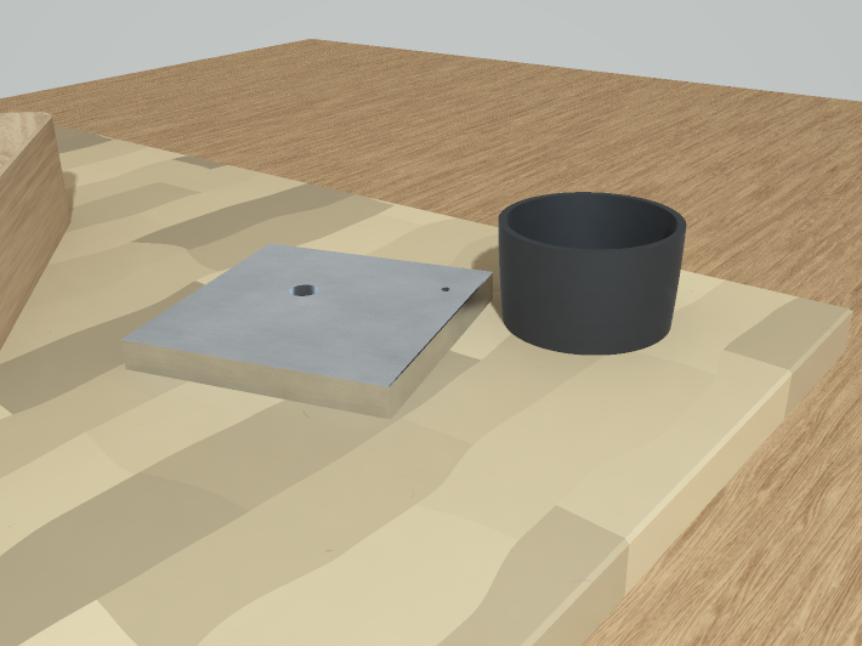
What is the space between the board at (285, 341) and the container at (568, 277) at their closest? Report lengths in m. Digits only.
0.010
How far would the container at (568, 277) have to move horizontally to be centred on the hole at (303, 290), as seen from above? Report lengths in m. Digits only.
0.164
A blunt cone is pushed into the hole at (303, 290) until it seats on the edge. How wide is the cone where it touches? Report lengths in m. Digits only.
0.017
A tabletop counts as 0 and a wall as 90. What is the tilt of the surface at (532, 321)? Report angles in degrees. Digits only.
86
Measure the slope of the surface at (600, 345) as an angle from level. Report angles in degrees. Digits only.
85
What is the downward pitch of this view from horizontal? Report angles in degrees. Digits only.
25
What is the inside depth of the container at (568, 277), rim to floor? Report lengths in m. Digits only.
0.058
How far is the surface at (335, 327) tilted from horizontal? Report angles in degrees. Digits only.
0
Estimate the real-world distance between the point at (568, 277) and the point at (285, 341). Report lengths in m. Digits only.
0.151
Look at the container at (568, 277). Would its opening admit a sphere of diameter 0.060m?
Yes.
